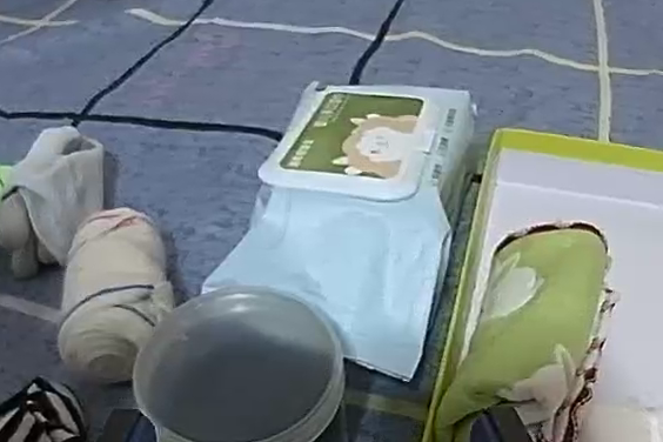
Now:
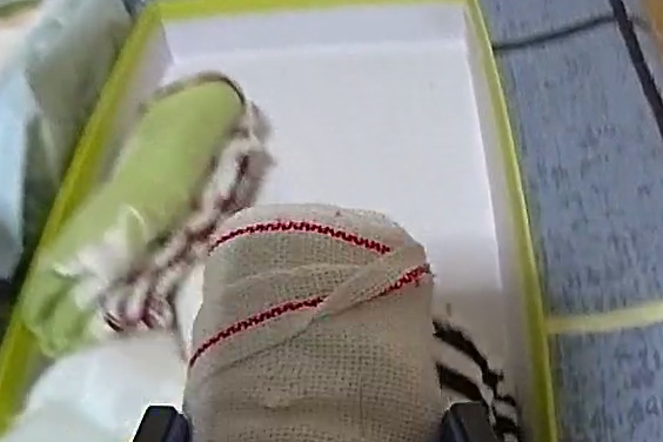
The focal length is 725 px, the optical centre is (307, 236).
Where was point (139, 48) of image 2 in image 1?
[490, 174]
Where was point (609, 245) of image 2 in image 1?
out of view
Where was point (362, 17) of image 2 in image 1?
out of view
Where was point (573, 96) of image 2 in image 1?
out of view
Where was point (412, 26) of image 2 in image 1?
out of view
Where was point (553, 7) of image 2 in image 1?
out of view
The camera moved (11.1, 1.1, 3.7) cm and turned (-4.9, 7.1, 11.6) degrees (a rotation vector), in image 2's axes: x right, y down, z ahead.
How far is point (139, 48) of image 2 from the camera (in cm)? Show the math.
In image 1: (490, 174)
Lens distortion: too large to triangulate
Depth by eye ~ 31.5 cm
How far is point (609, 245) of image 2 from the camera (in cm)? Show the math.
In image 1: out of view, so can't triangulate
Depth by eye ~ 23.4 cm
